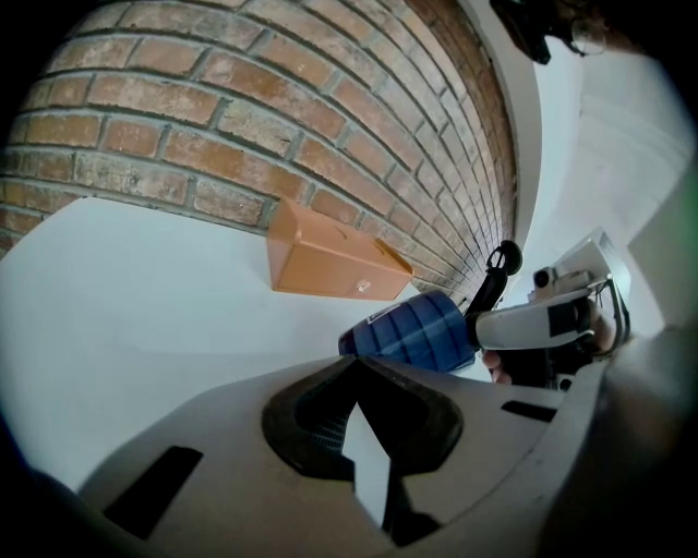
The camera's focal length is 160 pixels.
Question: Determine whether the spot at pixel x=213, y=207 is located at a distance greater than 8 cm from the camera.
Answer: Yes

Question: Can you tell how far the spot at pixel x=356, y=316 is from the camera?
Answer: 23.2 cm

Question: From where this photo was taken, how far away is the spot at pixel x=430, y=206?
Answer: 41.0 cm

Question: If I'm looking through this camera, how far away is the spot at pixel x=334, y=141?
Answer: 21.9 cm

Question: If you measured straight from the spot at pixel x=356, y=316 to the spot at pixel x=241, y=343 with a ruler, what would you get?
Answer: 15.2 cm

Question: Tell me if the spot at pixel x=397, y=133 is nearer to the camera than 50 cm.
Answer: Yes

